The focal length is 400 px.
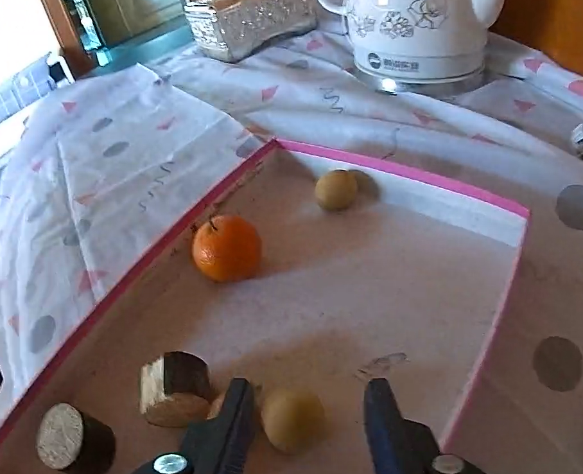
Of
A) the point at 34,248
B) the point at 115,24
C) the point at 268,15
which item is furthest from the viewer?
the point at 115,24

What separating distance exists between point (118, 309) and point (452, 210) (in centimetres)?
21.1

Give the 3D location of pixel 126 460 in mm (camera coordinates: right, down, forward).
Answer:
(-87, 111, 166)

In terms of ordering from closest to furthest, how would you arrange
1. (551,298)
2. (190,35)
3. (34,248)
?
(551,298) → (34,248) → (190,35)

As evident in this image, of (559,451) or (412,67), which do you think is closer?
(559,451)

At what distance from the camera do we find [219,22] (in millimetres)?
498

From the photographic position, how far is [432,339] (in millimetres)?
184

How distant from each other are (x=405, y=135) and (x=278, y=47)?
1.107ft

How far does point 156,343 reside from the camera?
0.702 ft

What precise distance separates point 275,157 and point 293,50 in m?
0.309

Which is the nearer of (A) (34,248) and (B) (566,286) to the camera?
(B) (566,286)

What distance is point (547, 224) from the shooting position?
221mm

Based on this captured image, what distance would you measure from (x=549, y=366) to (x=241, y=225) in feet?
0.604

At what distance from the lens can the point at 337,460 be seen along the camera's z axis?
152 mm

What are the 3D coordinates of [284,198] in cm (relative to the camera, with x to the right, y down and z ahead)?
(-0.5, -2.8, 28.0)

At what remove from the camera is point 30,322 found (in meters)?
0.254

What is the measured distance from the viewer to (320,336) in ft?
0.650

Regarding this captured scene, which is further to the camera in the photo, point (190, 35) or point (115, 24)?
point (115, 24)

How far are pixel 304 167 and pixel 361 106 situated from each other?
109mm

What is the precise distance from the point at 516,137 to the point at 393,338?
0.611 feet

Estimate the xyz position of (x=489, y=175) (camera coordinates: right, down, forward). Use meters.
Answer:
(0.140, -0.047, 0.255)

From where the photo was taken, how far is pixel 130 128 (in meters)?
0.451

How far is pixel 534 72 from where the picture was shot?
1.129ft
